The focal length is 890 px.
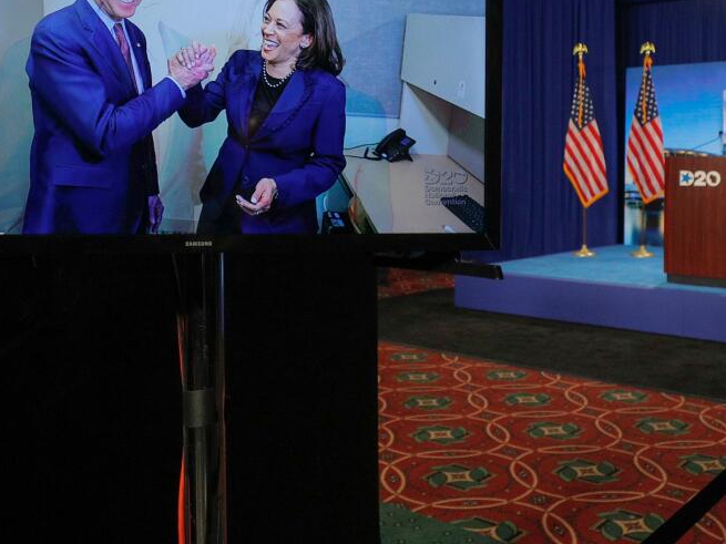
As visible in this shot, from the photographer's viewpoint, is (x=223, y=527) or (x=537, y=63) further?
(x=537, y=63)

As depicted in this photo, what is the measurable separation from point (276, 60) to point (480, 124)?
248mm

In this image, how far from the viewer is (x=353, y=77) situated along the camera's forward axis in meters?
1.05

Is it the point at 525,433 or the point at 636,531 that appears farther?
the point at 525,433

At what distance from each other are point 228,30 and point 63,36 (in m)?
0.17

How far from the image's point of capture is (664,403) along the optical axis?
450 centimetres

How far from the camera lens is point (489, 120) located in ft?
3.47

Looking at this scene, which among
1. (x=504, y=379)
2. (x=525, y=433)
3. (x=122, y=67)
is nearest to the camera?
(x=122, y=67)

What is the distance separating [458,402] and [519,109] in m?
6.81

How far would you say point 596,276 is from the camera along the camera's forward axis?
23.5ft

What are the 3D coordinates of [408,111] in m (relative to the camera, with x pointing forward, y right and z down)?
(1.06, 0.06, -0.19)

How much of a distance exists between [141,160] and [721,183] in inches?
229

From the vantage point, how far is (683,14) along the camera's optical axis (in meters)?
9.56

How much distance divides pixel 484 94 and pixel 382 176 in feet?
0.52

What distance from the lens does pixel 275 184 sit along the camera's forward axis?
41.5 inches

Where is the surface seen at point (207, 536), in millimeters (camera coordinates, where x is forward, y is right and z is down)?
(1134, -186, 326)

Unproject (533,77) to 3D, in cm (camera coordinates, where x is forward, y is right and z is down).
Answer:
(1059, 208, -237)

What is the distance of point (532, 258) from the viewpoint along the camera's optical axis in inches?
346

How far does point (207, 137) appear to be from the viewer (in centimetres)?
106

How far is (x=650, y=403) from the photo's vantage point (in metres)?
4.51

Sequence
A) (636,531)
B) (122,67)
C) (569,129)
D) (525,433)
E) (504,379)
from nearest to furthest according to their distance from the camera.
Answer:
(122,67) < (636,531) < (525,433) < (504,379) < (569,129)

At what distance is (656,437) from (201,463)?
3270 millimetres

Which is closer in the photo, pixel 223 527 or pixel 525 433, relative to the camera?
pixel 223 527
